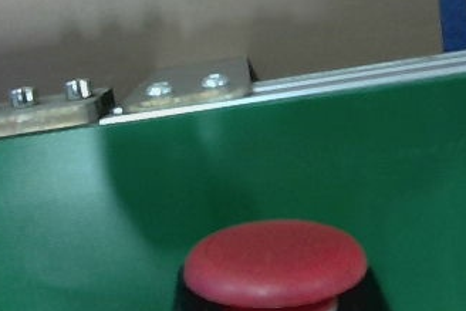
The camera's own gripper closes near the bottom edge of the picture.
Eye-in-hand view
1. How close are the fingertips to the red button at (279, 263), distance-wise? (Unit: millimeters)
Approx. 28 millimetres
